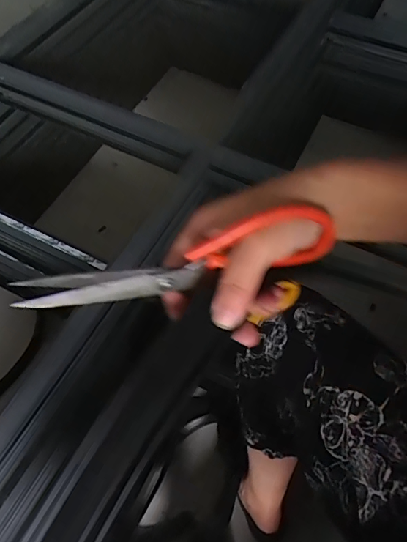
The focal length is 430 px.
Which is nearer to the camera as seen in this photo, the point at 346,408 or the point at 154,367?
the point at 346,408

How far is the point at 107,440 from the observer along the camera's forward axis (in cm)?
63.0

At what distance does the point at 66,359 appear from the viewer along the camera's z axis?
2.070 ft

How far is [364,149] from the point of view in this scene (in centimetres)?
131.9

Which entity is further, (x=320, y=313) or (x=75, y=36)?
(x=75, y=36)

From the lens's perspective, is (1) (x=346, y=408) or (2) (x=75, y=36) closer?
(1) (x=346, y=408)

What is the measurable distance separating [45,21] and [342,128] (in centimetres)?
96.0

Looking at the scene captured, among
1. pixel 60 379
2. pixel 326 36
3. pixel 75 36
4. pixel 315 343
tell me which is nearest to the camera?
pixel 315 343

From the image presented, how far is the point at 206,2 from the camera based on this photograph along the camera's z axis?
1352 mm

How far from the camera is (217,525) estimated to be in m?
0.848

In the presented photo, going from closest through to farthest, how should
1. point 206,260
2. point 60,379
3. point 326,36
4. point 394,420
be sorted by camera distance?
point 206,260 → point 394,420 → point 60,379 → point 326,36

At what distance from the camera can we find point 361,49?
122.4cm

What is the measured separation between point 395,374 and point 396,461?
9.1 centimetres

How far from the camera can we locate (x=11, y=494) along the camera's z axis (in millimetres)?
587

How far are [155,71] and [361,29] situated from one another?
0.754 meters

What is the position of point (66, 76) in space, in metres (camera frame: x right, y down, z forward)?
(-0.449, -0.636, 1.389)

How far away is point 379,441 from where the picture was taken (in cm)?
46.1

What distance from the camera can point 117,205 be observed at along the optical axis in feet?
4.792

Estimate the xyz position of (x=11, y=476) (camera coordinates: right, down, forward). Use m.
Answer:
(-0.266, 0.285, 0.590)

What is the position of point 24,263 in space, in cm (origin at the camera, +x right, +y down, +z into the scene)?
(-37.2, -1.6, 88.4)

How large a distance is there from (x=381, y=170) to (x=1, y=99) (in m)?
0.989

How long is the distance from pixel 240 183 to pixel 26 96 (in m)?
0.546

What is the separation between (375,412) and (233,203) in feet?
1.080
